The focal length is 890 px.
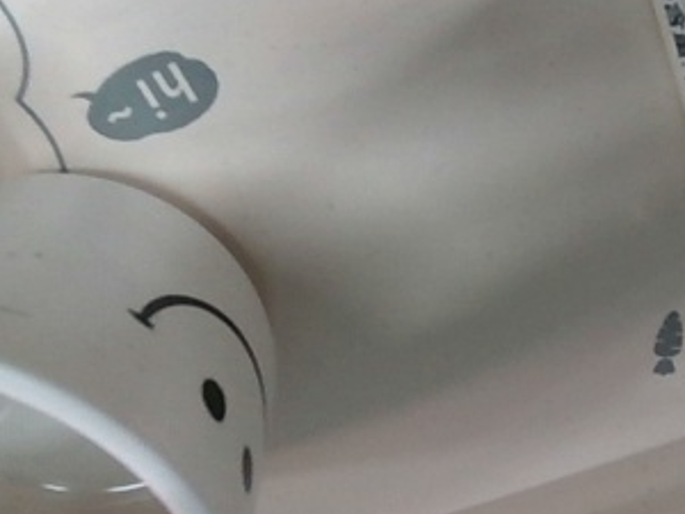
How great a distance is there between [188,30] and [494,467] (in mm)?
127

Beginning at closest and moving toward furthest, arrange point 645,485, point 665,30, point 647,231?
point 665,30 < point 647,231 < point 645,485

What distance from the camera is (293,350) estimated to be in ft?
0.692

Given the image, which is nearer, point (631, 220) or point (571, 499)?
point (631, 220)

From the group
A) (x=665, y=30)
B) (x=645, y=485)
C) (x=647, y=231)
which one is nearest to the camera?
(x=665, y=30)

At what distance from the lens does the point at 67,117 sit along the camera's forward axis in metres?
0.192

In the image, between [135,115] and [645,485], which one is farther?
[645,485]

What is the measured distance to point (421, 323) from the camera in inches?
8.19

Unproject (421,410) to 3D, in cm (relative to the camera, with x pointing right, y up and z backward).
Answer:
(2.0, -3.7, -21.6)

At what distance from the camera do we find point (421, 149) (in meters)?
0.192

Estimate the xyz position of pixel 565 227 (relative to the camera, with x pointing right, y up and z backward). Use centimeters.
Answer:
(5.1, 0.7, -19.9)

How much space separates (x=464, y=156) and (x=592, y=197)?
31mm

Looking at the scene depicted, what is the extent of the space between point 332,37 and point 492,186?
47 millimetres

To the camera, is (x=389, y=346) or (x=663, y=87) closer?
(x=663, y=87)

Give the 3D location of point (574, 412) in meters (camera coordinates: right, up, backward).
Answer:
(0.058, -0.039, -0.216)

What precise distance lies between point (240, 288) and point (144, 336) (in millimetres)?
51

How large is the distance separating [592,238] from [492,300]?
0.090 ft

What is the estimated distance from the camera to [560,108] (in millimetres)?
188

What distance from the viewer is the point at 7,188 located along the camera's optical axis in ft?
0.595

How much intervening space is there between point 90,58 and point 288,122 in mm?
42

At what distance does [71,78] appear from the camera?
0.618 feet

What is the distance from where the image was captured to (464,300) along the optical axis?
0.206 m

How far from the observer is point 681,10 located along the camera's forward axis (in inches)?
6.49
